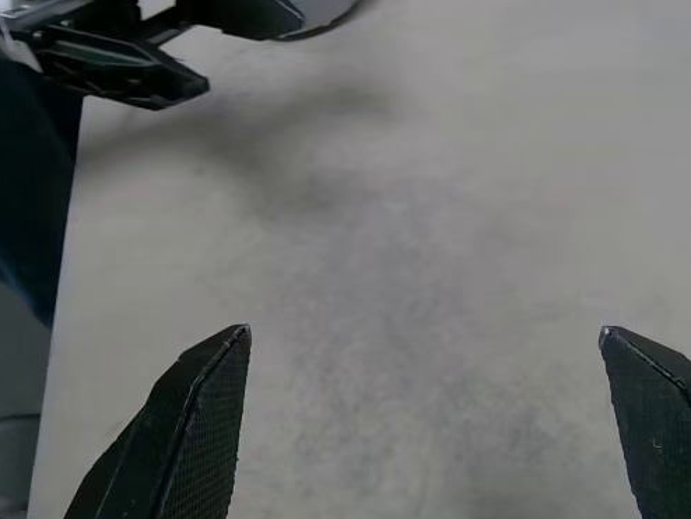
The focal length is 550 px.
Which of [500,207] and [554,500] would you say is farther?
[500,207]

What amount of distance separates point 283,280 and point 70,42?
0.437 feet

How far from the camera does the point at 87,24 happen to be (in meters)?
0.241

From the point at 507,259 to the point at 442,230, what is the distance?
0.034 meters

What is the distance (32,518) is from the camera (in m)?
0.235

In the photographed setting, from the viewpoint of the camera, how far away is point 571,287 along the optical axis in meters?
0.207

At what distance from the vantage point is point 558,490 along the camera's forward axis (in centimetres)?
16.0

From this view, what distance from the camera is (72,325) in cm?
27.8

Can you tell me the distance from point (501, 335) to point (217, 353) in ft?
0.449

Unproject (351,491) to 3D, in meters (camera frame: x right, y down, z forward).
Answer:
(0.002, 0.076, 0.179)

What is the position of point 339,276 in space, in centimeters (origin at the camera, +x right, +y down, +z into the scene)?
(-0.2, 0.7, 24.7)

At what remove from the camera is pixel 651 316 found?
0.189 m

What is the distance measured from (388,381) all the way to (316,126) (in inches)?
7.01

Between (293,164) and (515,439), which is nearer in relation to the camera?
(515,439)

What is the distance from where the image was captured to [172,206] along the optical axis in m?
0.317

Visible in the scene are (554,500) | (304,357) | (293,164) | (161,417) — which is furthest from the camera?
(293,164)

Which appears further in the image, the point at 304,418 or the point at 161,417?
the point at 304,418

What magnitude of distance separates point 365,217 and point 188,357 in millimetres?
184

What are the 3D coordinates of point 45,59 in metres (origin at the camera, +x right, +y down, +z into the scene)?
(-0.129, -0.086, 0.239)

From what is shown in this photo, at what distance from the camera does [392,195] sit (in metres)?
0.271

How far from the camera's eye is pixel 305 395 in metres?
0.211

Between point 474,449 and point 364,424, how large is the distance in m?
0.040

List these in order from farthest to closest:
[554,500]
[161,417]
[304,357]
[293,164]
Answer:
[293,164], [304,357], [554,500], [161,417]
